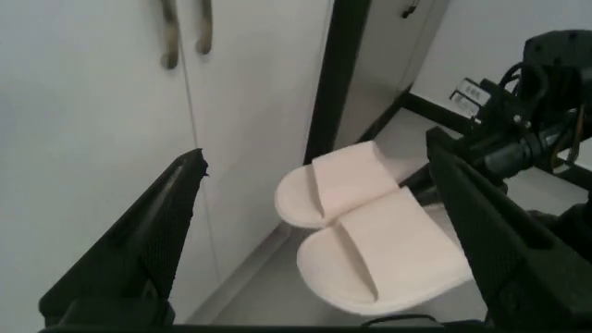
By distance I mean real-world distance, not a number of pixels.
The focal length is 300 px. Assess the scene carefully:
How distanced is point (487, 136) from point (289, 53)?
0.295 meters

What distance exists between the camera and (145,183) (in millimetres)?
314

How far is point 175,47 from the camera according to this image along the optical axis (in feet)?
0.922

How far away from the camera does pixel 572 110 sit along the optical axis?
0.823 ft

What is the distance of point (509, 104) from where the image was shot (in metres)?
0.256

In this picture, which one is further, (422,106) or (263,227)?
(422,106)

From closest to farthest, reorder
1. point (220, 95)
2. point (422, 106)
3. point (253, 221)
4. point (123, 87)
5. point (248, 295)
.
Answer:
point (123, 87) < point (220, 95) < point (253, 221) < point (248, 295) < point (422, 106)

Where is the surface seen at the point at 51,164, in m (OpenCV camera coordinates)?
(-0.186, -0.003, 0.231)

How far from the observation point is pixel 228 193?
0.450 meters

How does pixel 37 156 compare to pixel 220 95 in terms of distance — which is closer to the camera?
pixel 37 156

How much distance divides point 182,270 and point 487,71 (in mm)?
1391

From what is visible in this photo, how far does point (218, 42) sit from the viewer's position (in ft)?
1.093

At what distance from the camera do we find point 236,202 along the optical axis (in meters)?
0.479

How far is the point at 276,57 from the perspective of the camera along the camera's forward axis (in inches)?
16.93

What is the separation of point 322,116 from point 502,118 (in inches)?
16.78

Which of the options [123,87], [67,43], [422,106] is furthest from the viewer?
[422,106]

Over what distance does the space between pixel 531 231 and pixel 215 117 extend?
0.340 meters

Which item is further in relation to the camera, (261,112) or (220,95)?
(261,112)

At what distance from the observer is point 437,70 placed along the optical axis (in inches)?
53.33

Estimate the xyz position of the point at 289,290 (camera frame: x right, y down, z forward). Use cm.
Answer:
(-1.0, 34.8, 85.7)

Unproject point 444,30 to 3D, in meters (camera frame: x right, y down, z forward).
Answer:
(0.645, -0.585, 1.265)

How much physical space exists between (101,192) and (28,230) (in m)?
0.058

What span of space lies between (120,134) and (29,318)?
0.175m
